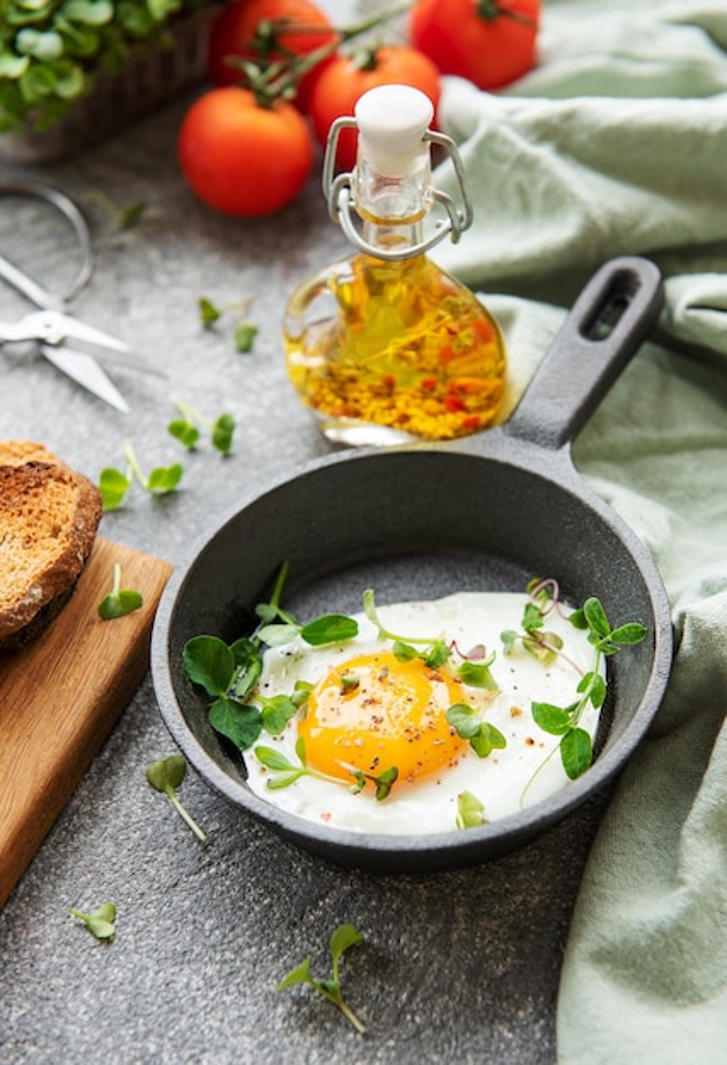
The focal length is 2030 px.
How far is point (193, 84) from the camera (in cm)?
93.5
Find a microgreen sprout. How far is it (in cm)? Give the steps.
Location: (588, 679)
Edge pixels: (554, 582), (576, 778)
Apparent size = sqrt((576 - 554)^2 + (778 - 582)^2) = 197 px
True size: about 6.3 cm
Depth = focal length * true size / apparent size = 2030 * 6.3 / 197 = 64.9 cm
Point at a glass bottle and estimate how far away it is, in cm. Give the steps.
Location: (392, 296)
Edge pixels: (385, 85), (395, 443)
Apparent size = sqrt((395 - 385)^2 + (443 - 85)^2) = 358 px
True size: about 12.7 cm
Depth = focal length * true size / apparent size = 2030 * 12.7 / 358 = 72.0 cm
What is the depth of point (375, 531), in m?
0.734
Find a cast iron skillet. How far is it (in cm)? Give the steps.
Location: (443, 553)
Edge pixels: (198, 768), (658, 313)
Apparent size = sqrt((658 - 198)^2 + (768 - 313)^2) = 647 px
True size: about 22.6 cm
Depth = focal length * true size / apparent size = 2030 * 22.6 / 647 = 70.9 cm
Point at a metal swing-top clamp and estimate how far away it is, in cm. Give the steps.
Location: (394, 135)
Edge pixels: (365, 94), (423, 252)
Apparent size = sqrt((423 - 365)^2 + (252 - 94)^2) = 168 px
True size: about 5.8 cm
Depth = focal length * true size / apparent size = 2030 * 5.8 / 168 = 70.1 cm
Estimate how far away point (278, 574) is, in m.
0.721
